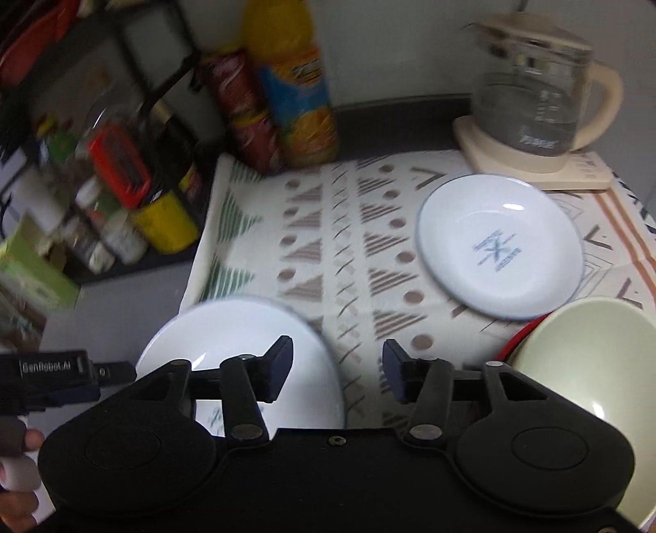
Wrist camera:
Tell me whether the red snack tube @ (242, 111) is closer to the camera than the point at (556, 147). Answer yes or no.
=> no
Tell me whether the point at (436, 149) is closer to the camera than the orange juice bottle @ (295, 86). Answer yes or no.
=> no
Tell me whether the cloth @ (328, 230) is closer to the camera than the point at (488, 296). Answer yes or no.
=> no
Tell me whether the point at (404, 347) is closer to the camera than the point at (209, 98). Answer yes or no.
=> yes
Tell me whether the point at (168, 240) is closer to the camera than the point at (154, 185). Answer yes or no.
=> no
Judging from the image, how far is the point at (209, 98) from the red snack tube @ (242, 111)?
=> Just about 66 mm.
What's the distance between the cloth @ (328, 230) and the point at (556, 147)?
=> Best guess: 289 mm.
